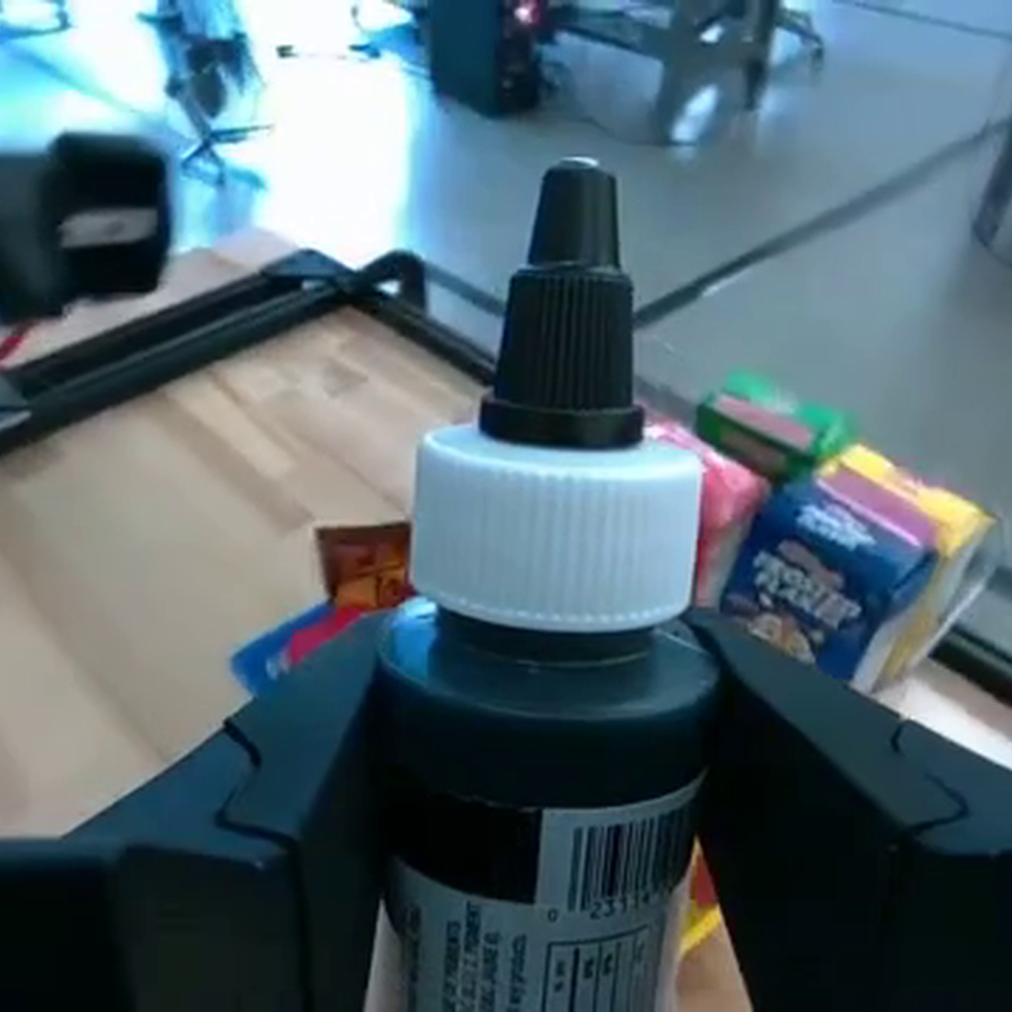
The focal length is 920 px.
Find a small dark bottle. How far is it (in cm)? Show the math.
Pixel: (543, 673)
Edge pixels: (417, 586), (690, 586)
Apparent span = 690 - 417 = 273 px
Physical span ≈ 2.6 cm
Distance from the camera = focal length * physical span / apparent span = 920 * 2.6 / 273 = 8.8 cm
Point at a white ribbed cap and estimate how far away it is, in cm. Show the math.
Pixel: (558, 529)
Edge pixels: (414, 520), (696, 546)
Apparent span = sqrt((696 - 414)^2 + (546 - 520)^2) = 283 px
Physical span ≈ 2.7 cm
Distance from the camera = focal length * physical span / apparent span = 920 * 2.7 / 283 = 8.8 cm
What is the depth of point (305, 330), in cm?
77.5
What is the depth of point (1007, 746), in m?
0.468
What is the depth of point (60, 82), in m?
3.839
